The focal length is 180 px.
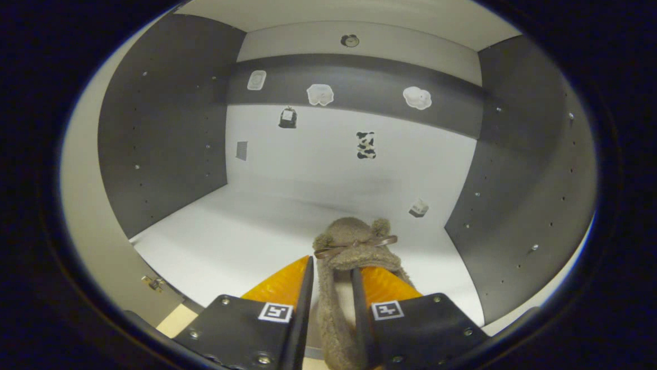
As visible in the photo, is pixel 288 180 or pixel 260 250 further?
pixel 288 180

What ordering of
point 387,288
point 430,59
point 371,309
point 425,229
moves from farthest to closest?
point 425,229 > point 430,59 > point 387,288 > point 371,309

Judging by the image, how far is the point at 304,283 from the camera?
99 mm

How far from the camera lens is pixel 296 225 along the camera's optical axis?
11.21 inches

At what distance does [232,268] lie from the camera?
0.576ft

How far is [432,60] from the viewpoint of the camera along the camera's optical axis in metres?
0.20

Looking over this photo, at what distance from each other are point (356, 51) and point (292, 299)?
1.194 ft

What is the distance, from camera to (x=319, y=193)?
1.114ft

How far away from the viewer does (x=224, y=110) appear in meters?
0.31

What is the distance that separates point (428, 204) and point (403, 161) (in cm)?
10.8

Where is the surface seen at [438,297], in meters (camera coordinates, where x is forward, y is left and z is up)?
(0.062, -0.055, -0.065)

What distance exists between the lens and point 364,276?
0.364 feet

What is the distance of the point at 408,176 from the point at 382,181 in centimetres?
4.9

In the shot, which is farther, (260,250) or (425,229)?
(425,229)

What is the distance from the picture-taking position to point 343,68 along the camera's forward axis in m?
0.24

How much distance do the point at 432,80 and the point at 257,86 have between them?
1.042 feet

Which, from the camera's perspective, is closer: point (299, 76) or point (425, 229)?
point (299, 76)

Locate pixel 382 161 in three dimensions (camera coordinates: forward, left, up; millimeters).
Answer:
(291, -90, 45)

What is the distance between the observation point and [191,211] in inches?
10.25

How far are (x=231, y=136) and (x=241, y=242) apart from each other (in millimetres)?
251

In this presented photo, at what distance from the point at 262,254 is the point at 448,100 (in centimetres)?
39.0

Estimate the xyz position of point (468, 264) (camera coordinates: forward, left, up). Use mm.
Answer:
(190, -214, -140)

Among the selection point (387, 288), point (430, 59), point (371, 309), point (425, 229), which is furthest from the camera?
point (425, 229)
